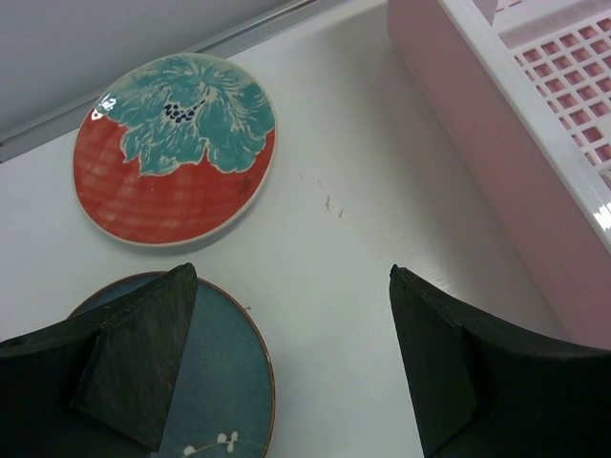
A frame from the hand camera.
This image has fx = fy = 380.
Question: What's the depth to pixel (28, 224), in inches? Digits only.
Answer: 15.7

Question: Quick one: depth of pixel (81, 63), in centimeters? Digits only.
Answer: 43.6

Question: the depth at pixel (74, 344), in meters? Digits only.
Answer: 0.073

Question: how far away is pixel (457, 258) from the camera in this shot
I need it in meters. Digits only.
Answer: 0.333

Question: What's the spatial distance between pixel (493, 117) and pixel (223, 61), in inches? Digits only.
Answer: 10.9

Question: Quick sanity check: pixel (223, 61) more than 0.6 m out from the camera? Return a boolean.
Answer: False

